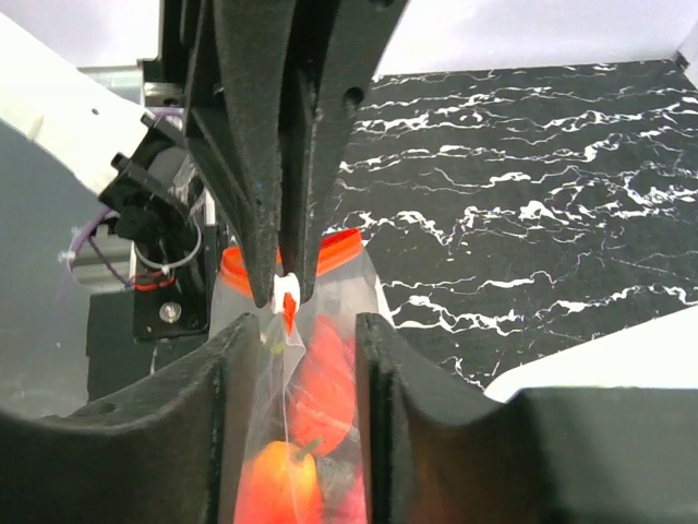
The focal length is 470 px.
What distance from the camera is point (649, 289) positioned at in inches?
20.33

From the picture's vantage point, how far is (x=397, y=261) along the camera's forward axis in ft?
1.655

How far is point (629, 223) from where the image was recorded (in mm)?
564

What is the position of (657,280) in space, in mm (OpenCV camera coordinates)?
(336, 20, 525)

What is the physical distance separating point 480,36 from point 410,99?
0.153m

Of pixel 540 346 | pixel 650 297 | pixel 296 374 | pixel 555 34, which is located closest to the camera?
pixel 296 374

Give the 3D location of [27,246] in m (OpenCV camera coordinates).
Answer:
(-0.333, -0.016, 0.474)

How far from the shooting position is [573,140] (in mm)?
631

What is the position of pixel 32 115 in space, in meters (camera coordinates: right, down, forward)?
(-0.224, -0.104, 0.324)

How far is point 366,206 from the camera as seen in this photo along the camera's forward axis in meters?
0.539

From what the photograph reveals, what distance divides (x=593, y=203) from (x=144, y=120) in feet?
1.646

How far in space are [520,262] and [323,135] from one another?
41.1cm

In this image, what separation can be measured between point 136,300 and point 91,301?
0.147ft

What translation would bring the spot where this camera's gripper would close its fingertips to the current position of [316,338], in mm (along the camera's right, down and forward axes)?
(0, 14, 51)

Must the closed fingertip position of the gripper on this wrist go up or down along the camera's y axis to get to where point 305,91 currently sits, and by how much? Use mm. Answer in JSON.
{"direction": "up", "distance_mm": 74}

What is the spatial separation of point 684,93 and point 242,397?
83.5 cm

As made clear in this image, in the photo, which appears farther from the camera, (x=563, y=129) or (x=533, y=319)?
(x=563, y=129)

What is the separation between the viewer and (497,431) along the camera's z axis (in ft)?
0.135

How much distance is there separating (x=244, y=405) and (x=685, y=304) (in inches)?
21.55

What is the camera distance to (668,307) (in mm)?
507

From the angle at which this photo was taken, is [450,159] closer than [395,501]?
No

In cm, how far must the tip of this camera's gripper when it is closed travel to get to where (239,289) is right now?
7.0

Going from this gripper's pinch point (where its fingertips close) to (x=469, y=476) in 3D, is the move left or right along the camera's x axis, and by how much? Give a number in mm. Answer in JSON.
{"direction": "right", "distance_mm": 26}

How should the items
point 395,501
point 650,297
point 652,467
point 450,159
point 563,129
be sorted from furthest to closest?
point 563,129, point 450,159, point 650,297, point 395,501, point 652,467

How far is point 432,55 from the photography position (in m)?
0.682

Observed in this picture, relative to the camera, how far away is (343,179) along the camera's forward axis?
55.8cm

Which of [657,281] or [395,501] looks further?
[657,281]
